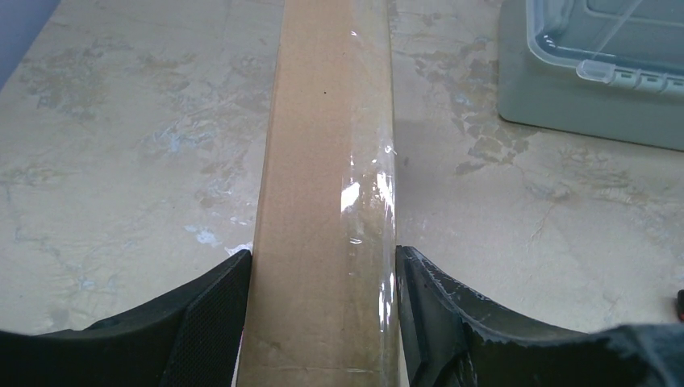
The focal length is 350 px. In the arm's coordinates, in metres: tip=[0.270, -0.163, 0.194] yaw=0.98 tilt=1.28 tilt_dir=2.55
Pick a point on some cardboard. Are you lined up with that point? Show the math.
Cardboard: at (319, 339)
Spot straight below the gripper: (328, 253)
Gap right in the image: about -0.002 m
Gap up in the image: about -0.035 m
Image right, in the arm's axes = (cos(yaw), sin(yaw)) = (cos(0.98), sin(0.98)) = (0.557, 0.830)
Image up, in the arm's axes = (-sin(yaw), cos(yaw)) = (-0.830, 0.557)
Move = gap right * image right + gap up * image up = -0.002 * (0.557, 0.830) + (-0.035) * (-0.830, 0.557) = (0.028, -0.021) m
Goal = tip + move = (0.270, -0.163) + (0.028, -0.021) = (0.298, -0.184) m
Distance to move = sqrt(0.028^2 + (-0.021)^2) = 0.035 m
Lined up (within 0.02 m)? 0.035 >= 0.02, so no
